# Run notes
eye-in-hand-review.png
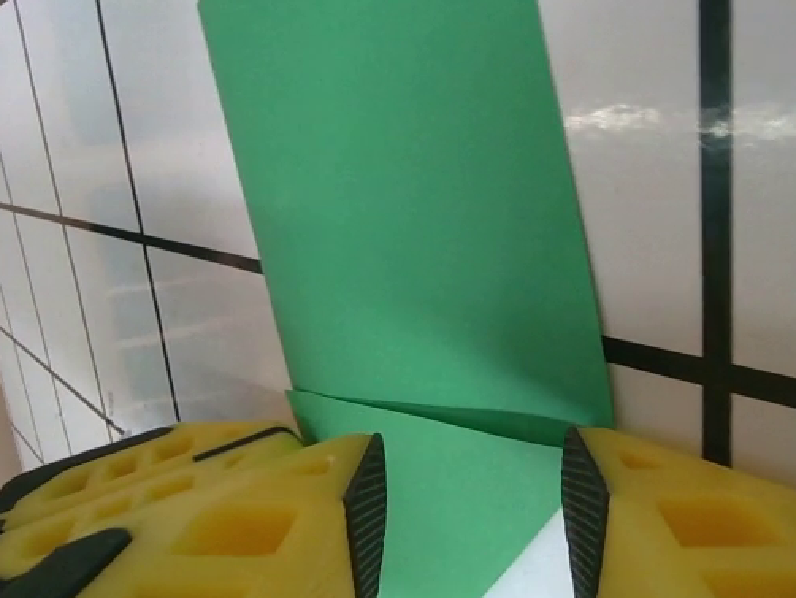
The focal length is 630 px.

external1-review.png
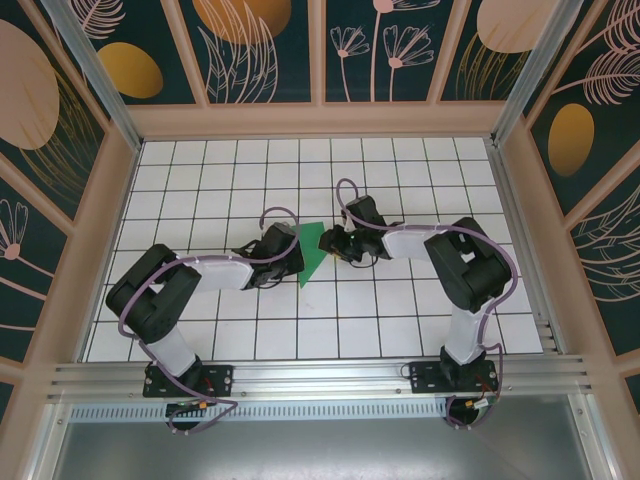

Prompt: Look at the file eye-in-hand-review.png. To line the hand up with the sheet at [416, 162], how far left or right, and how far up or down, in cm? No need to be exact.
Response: Approximately 1cm left and 3cm up.

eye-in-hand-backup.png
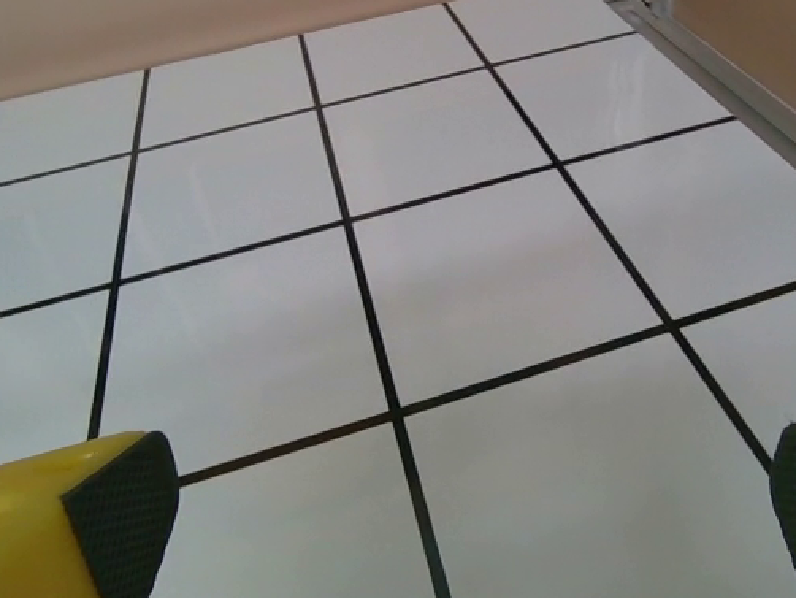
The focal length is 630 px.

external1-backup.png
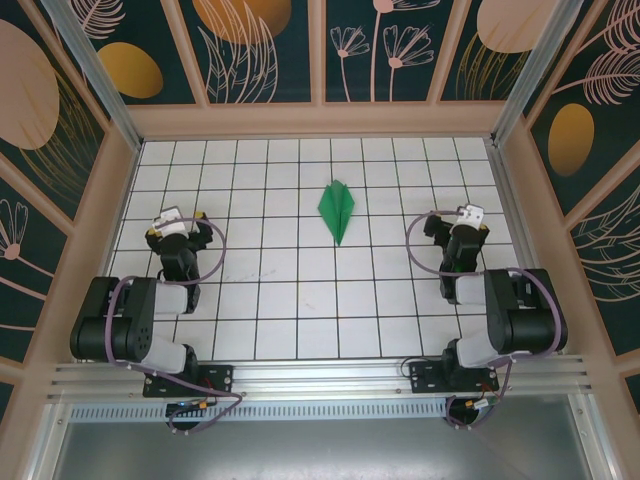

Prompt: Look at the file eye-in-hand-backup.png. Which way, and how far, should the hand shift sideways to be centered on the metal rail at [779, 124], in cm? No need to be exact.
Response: It comes to 17cm right.

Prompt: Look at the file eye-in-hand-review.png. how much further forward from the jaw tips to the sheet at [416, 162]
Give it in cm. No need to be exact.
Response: 4cm or so.

